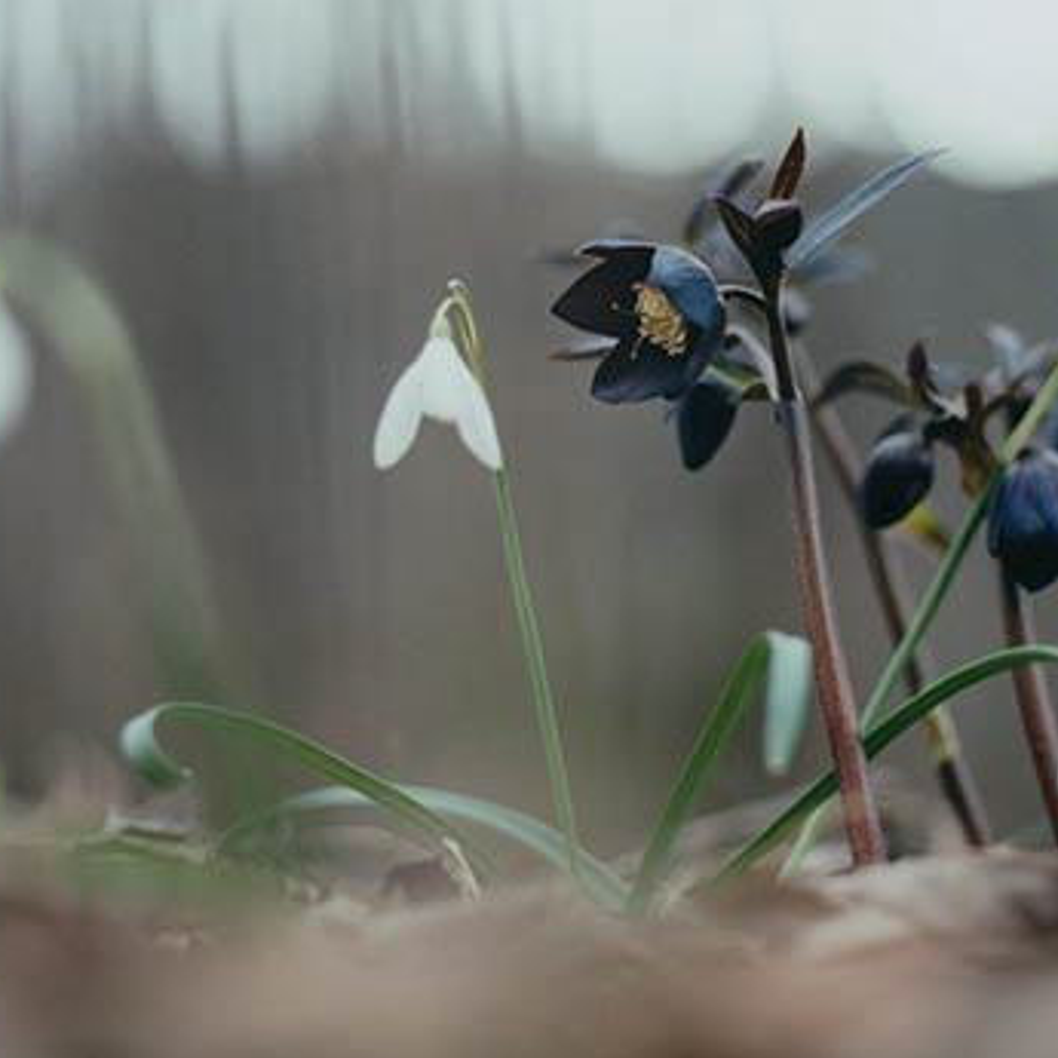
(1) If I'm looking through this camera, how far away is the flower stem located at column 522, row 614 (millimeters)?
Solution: The depth is 292 millimeters.
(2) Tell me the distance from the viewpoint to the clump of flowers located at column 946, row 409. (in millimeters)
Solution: The clump of flowers located at column 946, row 409 sits about 314 millimeters away.
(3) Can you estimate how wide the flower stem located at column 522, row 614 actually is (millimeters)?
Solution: Somewhere near 3 millimeters.
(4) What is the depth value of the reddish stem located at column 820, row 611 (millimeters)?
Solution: About 289 millimeters.
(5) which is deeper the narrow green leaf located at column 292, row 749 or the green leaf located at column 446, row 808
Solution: The green leaf, I'd say.
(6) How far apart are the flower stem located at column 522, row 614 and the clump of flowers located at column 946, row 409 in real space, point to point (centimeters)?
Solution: I'd say 7.5 centimeters.
